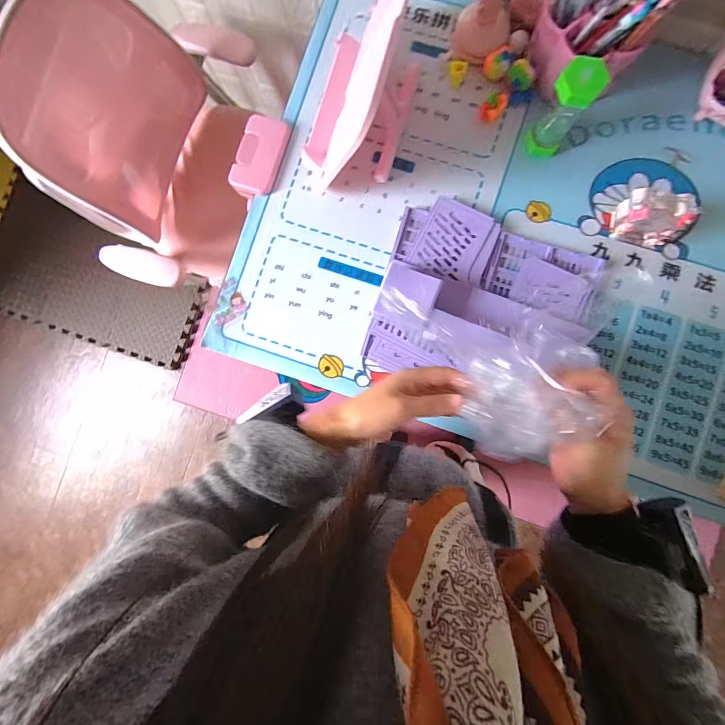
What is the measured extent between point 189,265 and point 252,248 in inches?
13.96

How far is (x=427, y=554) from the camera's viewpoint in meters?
0.21

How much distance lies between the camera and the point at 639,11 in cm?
39.2

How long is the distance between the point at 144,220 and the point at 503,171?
2.208 ft

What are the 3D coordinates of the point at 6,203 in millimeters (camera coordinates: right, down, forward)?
(-1028, -460, 1053)

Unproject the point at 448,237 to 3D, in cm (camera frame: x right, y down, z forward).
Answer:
(13.0, -19.0, 55.2)

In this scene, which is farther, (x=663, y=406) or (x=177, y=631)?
(x=663, y=406)

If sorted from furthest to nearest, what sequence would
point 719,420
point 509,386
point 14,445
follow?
point 14,445 > point 719,420 > point 509,386

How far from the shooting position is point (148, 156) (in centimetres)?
73.2

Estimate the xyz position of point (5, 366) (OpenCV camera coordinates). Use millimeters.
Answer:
(-1044, 11, 1065)

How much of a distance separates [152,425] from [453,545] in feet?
3.85

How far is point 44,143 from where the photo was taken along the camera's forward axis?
0.58 meters

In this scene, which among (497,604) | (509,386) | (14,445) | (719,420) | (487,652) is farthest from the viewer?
(14,445)

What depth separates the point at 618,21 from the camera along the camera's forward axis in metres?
0.41

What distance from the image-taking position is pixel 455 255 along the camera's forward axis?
1.810 feet

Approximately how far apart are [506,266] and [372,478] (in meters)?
0.38

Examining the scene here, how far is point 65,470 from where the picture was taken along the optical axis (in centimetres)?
109.3

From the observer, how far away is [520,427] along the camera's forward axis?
0.30 meters

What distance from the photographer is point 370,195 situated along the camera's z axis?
573 millimetres

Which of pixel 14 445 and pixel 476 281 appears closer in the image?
pixel 476 281

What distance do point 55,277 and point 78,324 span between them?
0.14 m

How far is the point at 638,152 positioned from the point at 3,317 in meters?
1.54

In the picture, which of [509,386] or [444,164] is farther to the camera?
[444,164]
